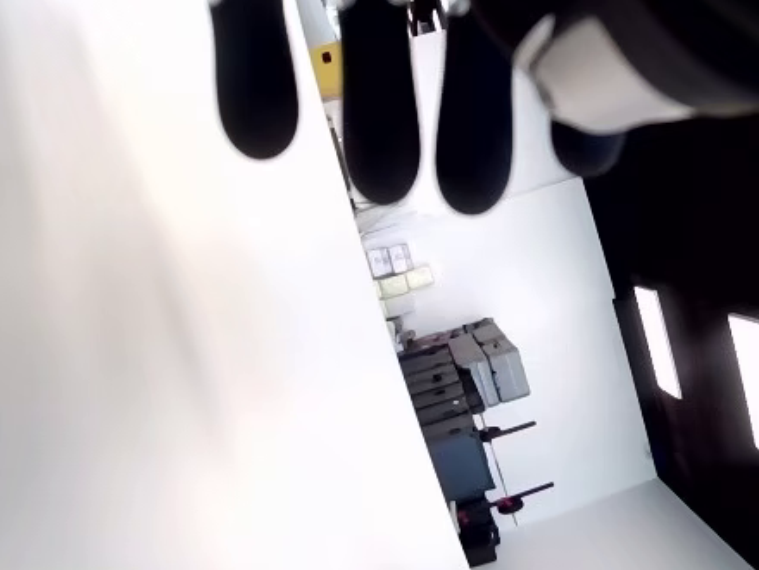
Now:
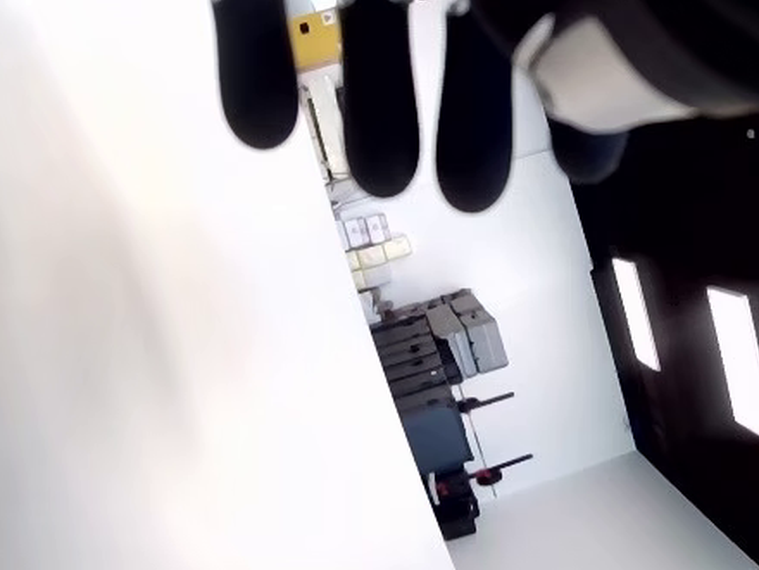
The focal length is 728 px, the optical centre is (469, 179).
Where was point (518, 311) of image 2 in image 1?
[541, 341]
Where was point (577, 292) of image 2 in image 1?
[599, 321]
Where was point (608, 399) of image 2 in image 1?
[629, 427]
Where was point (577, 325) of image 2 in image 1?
[598, 354]
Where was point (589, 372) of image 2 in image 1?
[610, 400]
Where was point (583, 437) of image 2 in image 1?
[605, 465]
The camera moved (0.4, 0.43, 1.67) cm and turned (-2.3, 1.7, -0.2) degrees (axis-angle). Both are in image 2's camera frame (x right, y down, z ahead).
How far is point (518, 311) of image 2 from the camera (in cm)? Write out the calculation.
Match in image 1: (541, 341)
Lens distortion: small
With the camera's turn undone = (541, 341) rotated by (2.3, -1.7, 0.2) degrees = (518, 310)
Disparity in y = 310 − 311 = -1 px, too small to triangulate
Estimated depth ≈ 434.5 cm
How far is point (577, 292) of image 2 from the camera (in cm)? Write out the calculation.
Match in image 1: (599, 321)
Lens distortion: small
With the camera's turn undone = (599, 321) rotated by (2.3, -1.7, 0.2) degrees = (576, 291)
Disparity in x = 576 − 577 = -1 px, too small to triangulate
Estimated depth ≈ 436.7 cm
